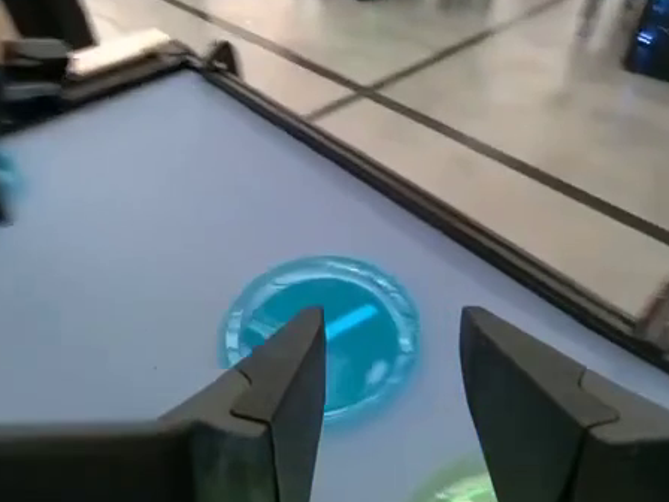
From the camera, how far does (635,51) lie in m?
2.76

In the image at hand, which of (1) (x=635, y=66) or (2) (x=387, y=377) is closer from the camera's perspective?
(2) (x=387, y=377)

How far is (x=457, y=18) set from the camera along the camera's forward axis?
3.43m

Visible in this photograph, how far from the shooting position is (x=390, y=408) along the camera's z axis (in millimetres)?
348

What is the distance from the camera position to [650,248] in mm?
1671

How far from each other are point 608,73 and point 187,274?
2988mm

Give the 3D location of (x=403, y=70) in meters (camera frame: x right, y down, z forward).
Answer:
(0.420, -1.081, 2.870)

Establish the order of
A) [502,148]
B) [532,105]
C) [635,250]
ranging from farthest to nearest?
[532,105] → [502,148] → [635,250]

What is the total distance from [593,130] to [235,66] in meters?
2.07

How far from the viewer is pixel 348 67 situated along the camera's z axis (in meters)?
2.93

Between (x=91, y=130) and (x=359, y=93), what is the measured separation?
2.18 meters

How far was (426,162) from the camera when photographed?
2149mm

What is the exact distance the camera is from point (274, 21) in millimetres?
3517

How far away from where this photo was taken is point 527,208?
187.7 cm

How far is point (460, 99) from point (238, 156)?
2237 millimetres

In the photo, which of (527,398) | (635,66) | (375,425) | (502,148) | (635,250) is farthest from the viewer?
(635,66)

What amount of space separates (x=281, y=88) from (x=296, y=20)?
1.10 metres

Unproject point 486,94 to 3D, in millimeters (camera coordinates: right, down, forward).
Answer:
(832, -854, 2597)

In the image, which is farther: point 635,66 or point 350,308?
point 635,66

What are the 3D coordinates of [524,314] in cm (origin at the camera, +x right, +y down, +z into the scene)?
(16.1, 5.4, 39.9)

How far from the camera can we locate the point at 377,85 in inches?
108.24

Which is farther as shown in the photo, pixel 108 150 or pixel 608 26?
pixel 608 26

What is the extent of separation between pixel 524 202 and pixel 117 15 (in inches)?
129.70
